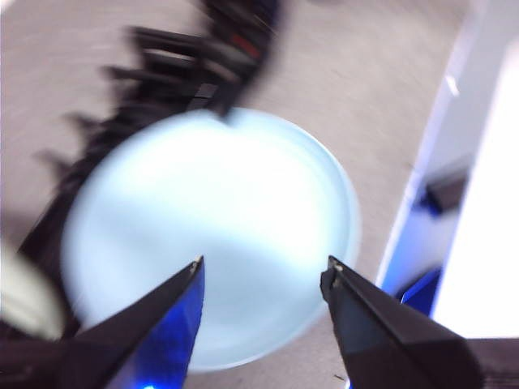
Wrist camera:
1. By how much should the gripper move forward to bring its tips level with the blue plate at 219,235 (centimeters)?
16.5 centimeters
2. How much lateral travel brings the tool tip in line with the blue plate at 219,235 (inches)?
left 1.5 inches
